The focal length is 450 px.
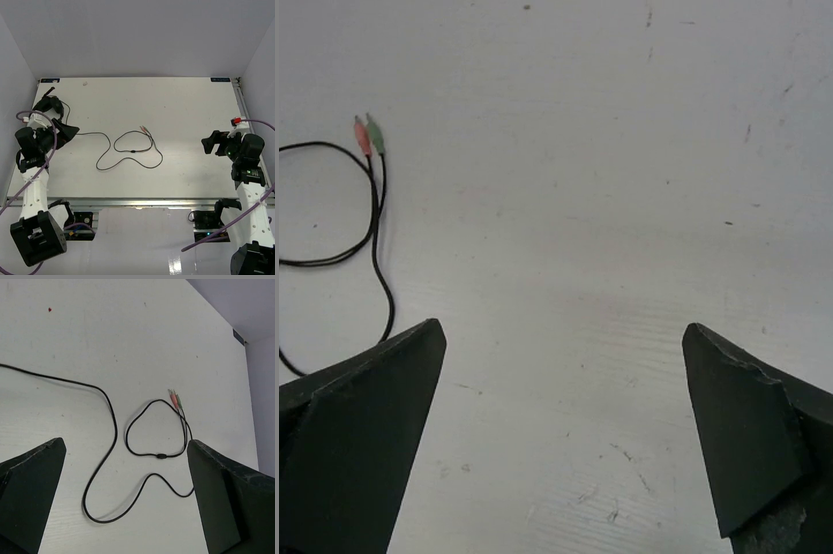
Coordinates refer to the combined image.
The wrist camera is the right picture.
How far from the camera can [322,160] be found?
1.356 ft

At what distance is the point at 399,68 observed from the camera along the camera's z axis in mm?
420

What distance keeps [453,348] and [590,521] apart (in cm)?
14.5

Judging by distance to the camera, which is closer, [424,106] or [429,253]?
[429,253]

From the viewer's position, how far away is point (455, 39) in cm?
41.1

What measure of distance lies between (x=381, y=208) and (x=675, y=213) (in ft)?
0.773

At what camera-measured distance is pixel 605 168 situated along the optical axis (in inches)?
12.97

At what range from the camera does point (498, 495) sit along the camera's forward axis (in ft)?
0.930

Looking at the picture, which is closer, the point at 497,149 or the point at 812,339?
the point at 812,339

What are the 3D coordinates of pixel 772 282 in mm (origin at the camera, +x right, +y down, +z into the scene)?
(135, 3, 273)

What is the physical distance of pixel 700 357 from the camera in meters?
0.132

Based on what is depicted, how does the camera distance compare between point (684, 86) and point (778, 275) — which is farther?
point (684, 86)

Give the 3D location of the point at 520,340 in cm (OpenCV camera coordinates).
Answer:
(-2.4, 4.4, 31.0)

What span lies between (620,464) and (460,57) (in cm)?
35.7

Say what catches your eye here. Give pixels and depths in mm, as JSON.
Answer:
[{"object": "plugs", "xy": [368, 131], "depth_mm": 407}]

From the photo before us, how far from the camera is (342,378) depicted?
0.096 m

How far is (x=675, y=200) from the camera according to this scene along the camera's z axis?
307 millimetres

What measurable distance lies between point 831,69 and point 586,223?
0.658ft
